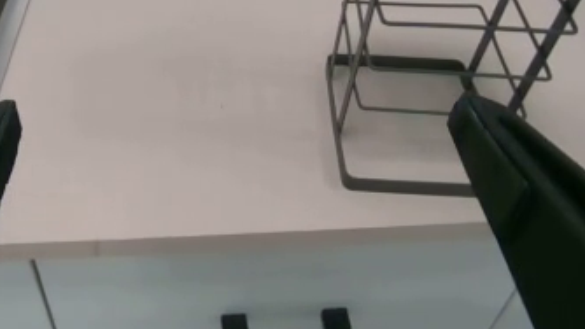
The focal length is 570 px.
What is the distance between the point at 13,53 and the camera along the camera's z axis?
1.652 ft

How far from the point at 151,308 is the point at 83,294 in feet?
0.183

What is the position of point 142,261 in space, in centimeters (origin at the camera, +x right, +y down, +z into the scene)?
(-10.5, 6.8, 39.3)

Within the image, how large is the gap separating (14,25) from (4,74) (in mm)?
85

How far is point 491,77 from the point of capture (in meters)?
0.538

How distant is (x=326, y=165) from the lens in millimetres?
437

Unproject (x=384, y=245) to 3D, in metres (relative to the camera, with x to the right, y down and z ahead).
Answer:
(0.062, 0.056, 0.419)

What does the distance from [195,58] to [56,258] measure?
0.235m

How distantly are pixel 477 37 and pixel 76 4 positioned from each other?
1.331 feet

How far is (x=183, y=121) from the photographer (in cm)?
45.8

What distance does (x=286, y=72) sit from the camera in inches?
20.41

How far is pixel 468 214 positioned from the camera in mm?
418

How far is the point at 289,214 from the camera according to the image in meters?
0.399

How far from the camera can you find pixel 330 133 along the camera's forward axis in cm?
46.4

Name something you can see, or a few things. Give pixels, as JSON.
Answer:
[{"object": "rack", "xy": [463, 21]}]
